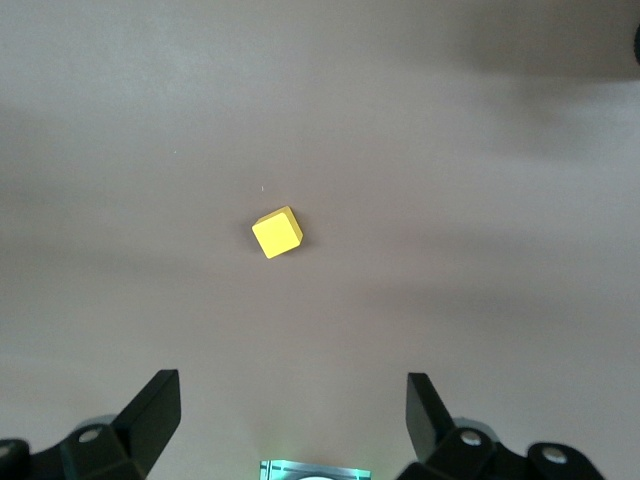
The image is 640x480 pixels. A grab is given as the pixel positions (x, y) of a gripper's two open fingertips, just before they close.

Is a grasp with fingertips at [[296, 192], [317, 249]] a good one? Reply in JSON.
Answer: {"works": false, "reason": "slips"}

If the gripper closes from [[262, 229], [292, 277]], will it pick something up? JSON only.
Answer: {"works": false, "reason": "finger_hits_object"}

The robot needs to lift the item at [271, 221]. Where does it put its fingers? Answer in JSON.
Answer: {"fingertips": [[268, 201], [289, 258]]}

